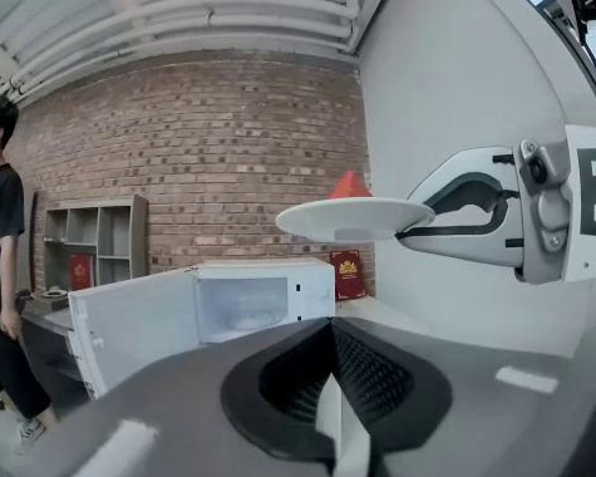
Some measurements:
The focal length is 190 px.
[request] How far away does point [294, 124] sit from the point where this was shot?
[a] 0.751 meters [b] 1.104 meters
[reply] [b] 1.104 meters
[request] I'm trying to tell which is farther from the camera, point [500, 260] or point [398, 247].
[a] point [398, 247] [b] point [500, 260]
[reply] [a] point [398, 247]
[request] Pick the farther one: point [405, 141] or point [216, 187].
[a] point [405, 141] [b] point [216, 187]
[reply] [b] point [216, 187]
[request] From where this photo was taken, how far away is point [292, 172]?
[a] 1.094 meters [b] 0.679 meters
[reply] [a] 1.094 meters
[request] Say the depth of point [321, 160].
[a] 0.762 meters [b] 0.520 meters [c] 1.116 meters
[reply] [c] 1.116 meters
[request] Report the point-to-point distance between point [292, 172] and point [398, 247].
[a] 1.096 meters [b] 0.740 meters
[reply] [b] 0.740 meters
